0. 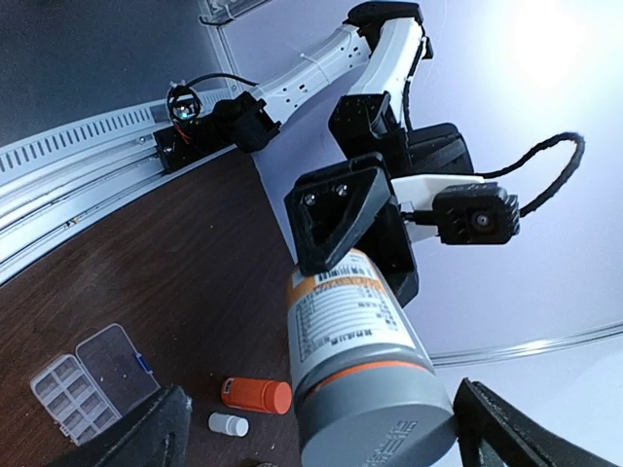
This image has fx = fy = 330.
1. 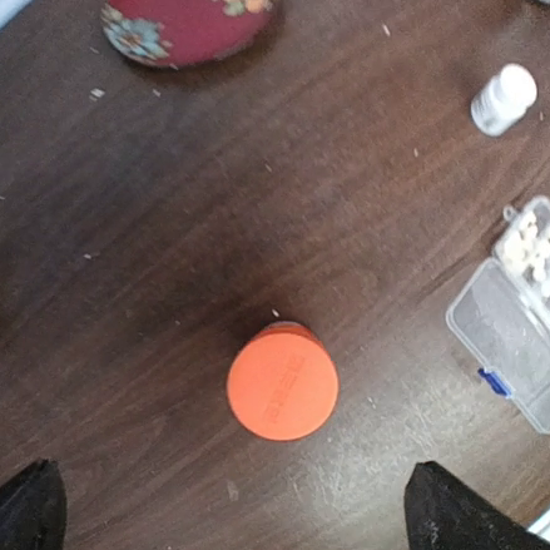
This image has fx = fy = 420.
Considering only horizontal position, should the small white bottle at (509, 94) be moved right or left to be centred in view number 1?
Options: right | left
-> left
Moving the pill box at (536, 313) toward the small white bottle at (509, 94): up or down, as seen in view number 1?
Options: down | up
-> up
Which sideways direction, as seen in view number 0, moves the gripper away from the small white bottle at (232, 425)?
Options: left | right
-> right
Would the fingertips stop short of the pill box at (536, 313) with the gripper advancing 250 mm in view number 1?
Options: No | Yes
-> No
